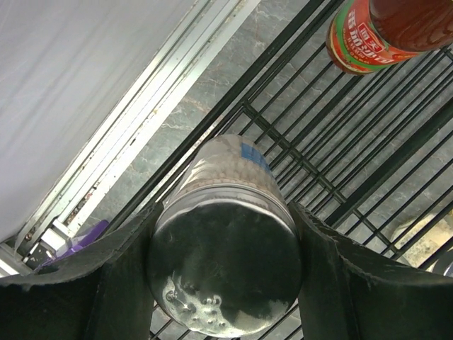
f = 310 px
Q1. Measure the gap from the fingertips to the silver-lidded jar at x=225, y=254. Give it in inches. Just the number.
A1. 2

